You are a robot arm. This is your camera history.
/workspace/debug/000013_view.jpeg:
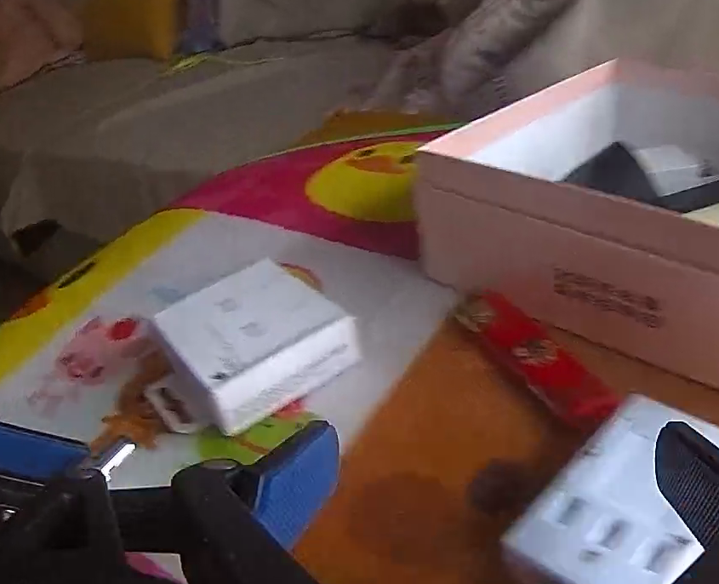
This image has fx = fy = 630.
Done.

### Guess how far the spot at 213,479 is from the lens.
95 mm.

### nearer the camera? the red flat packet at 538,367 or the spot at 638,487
The spot at 638,487.

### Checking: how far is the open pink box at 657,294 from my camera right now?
215 mm.

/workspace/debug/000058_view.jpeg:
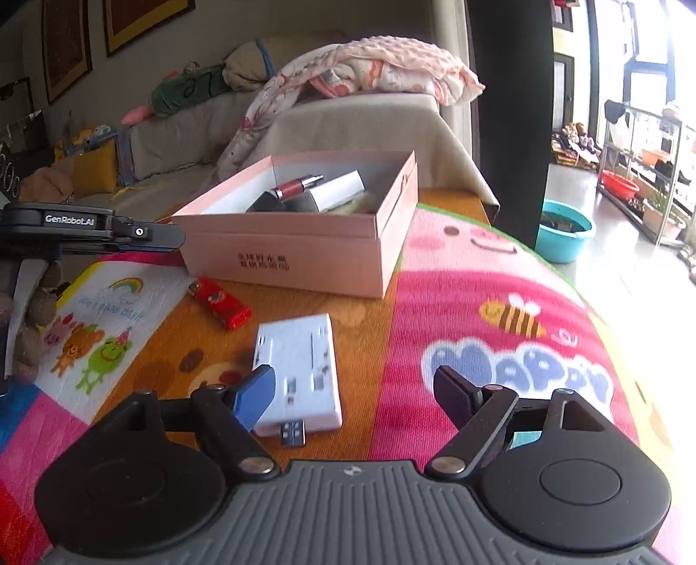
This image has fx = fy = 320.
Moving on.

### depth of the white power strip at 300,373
172 mm.

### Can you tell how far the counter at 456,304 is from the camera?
228 mm.

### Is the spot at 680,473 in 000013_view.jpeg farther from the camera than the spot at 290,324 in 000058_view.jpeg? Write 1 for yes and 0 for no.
0

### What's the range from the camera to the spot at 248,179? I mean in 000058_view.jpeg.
363 mm.

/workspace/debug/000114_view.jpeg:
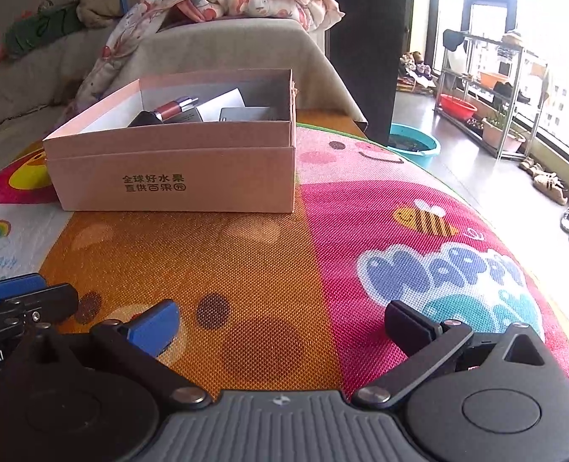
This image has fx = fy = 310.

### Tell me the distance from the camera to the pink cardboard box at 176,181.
203 mm.

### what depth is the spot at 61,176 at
200 mm.

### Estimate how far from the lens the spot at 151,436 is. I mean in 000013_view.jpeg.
249 mm.

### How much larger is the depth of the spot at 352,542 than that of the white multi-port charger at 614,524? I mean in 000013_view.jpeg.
34 mm.

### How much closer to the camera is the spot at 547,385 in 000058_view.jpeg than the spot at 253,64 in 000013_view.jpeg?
904 mm.

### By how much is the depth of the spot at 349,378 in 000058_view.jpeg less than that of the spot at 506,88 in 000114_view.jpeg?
1259 mm.

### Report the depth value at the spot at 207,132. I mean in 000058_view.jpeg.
1062 mm.

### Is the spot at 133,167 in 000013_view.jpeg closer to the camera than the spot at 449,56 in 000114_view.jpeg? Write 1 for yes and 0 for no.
1

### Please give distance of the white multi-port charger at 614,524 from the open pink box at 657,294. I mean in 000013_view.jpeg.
94 mm.

